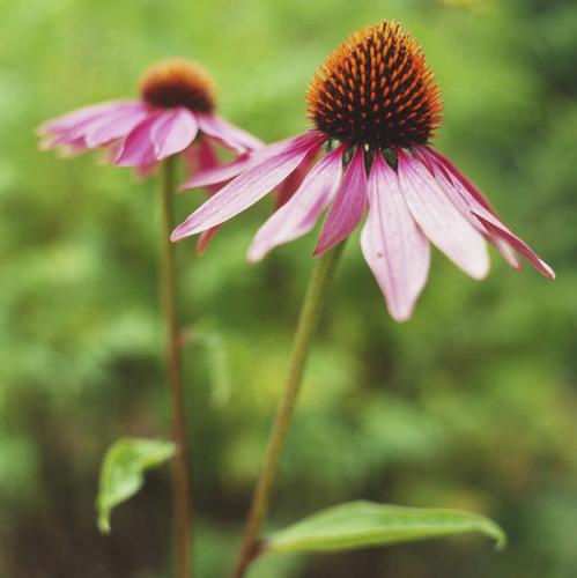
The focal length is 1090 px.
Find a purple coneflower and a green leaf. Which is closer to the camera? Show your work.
Purple coneflower: at (370, 175), depth ≈ 22.9 cm
Green leaf: at (376, 528), depth ≈ 25.3 cm
Compare the depths: 22.9 < 25.3
Closer to the camera: purple coneflower
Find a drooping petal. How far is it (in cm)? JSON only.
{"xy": [393, 243], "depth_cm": 20.9}
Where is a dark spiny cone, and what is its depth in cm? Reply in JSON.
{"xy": [376, 91], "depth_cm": 25.0}
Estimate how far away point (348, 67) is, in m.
0.25
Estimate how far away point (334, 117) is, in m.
0.25
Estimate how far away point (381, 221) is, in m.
0.21
